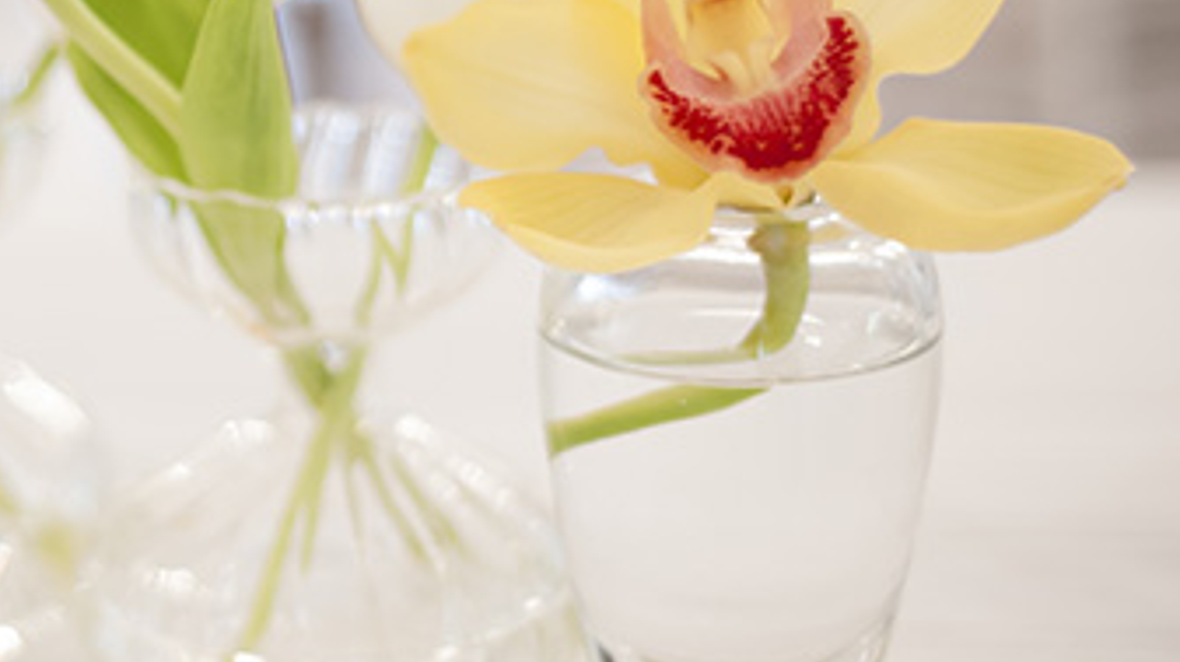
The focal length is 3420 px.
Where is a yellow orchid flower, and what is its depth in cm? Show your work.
Location: (754, 68)
Edge pixels: (411, 75), (1111, 145)
Size in pixels = sqrt((1111 - 411)**2 + (145 - 75)**2) = 703 px
Physical size ~ 11.0 cm
Depth = focal length * physical size / size in pixels = 3420 * 11.0 / 703 = 53.5 cm
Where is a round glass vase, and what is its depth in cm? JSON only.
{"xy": [323, 492], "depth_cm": 60.2}
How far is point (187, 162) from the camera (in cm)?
57.2
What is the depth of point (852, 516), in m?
0.537
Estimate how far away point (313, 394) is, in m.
0.601
